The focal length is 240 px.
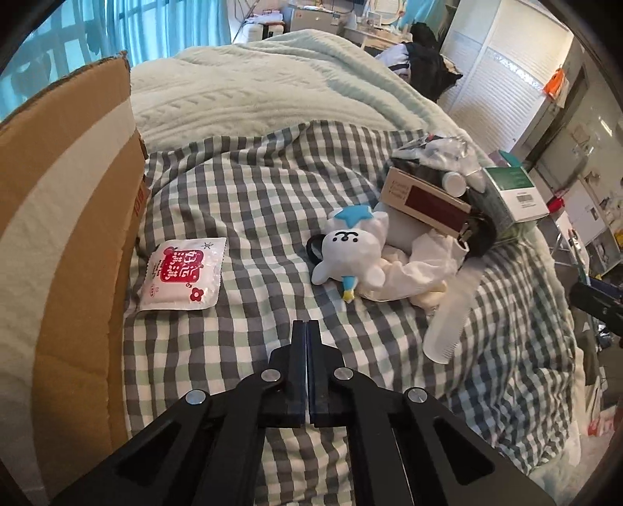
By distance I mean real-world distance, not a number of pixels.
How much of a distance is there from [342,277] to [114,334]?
0.524 ft

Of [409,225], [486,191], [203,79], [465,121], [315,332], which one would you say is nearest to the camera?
[315,332]

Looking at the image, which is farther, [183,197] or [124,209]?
[183,197]

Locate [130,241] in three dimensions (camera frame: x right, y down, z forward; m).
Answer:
(-0.138, -0.020, 0.155)

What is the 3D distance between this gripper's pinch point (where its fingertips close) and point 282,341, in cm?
1.6

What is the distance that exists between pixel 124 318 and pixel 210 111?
240 millimetres

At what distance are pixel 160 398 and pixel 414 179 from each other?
9.14 inches

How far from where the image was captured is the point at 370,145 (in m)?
0.260

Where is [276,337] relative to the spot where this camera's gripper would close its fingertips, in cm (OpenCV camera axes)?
(-1.5, 0.7, 0.7)

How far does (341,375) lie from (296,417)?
0.86 inches

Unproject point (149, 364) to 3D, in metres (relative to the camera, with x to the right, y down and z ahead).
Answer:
(-0.096, 0.061, 0.119)

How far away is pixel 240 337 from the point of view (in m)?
0.133

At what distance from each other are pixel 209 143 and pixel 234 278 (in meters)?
0.157

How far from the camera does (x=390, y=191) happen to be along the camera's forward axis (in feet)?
0.570

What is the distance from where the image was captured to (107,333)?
0.338 feet

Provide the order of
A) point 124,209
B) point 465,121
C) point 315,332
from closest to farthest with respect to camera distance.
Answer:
point 315,332 → point 124,209 → point 465,121

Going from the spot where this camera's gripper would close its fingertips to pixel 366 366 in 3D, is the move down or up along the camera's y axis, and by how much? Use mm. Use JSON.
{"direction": "down", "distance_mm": 30}

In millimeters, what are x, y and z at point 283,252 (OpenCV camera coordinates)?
(-16, -12, 200)

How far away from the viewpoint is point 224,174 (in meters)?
0.214

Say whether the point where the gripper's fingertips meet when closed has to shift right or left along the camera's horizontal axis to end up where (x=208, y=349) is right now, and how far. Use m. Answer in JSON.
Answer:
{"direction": "left", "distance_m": 0.054}

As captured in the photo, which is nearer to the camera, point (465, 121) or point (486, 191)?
point (486, 191)

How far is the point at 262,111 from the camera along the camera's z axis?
239 millimetres

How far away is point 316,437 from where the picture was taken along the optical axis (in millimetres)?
134

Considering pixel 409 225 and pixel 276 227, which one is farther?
pixel 276 227

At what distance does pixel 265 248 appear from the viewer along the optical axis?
0.652 feet

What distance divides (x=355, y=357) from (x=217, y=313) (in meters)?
0.091

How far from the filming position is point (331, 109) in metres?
0.258
